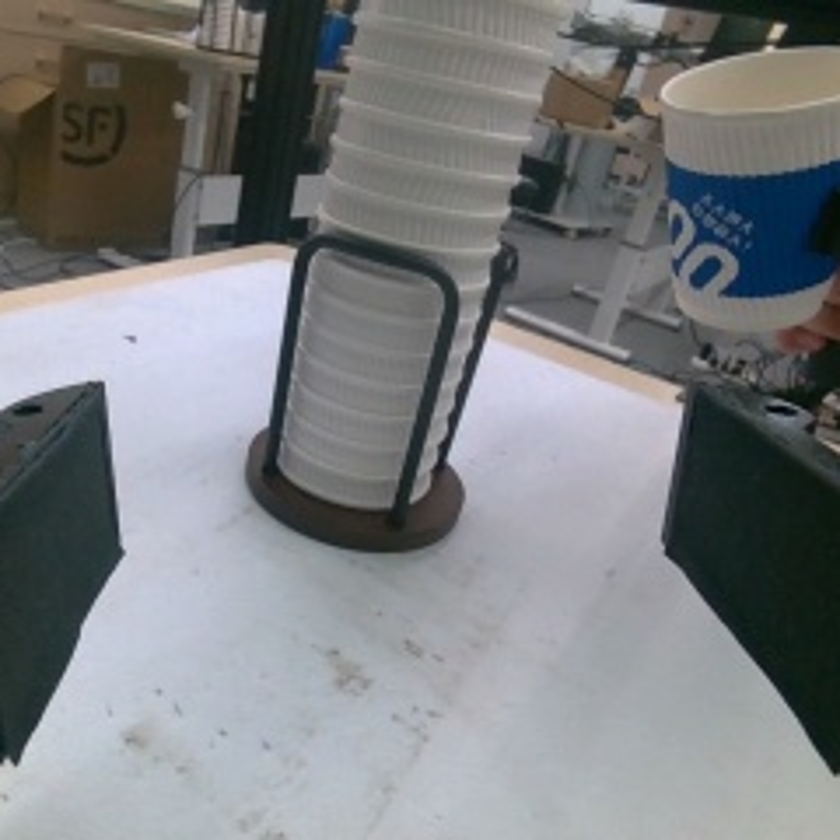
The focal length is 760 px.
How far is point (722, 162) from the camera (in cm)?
27.0
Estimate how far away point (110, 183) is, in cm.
257.8
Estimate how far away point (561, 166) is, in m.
4.034
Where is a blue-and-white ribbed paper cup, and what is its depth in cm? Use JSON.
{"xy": [775, 113], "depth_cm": 25.1}
